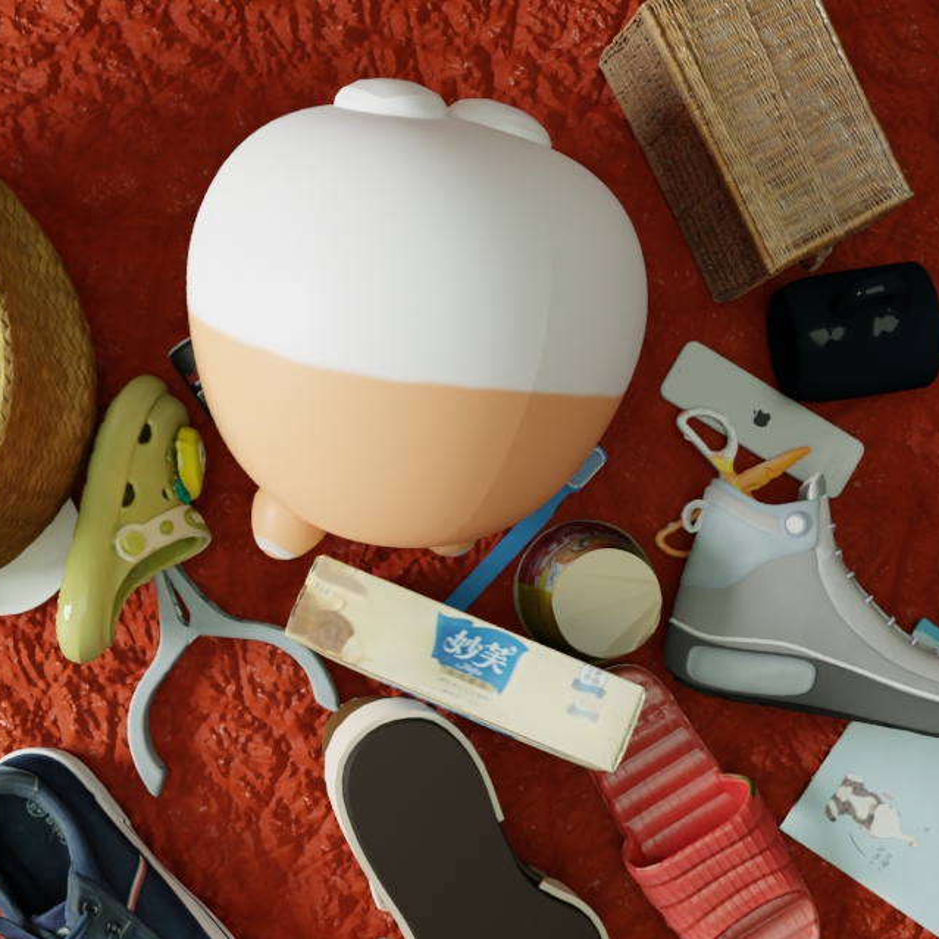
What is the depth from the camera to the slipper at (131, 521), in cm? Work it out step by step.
Edge pixels: (153, 376), (88, 662)
Real size parallel to the image plane ≈ 18.4 cm
Size in pixels = sqrt((153 - 88)^2 + (662 - 376)^2) = 293 px
Focal length ≈ 1350 px
Distance = focal length * real size / size in pixels = 1350 * 18.4 / 293 = 84.8 cm
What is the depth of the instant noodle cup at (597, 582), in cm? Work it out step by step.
Edge pixels: (513, 590), (661, 590)
Real size parallel to the image plane ≈ 9.6 cm
Size in pixels = 661 - 513 = 148 px
Distance = focal length * real size / size in pixels = 1350 * 9.6 / 148 = 87.6 cm
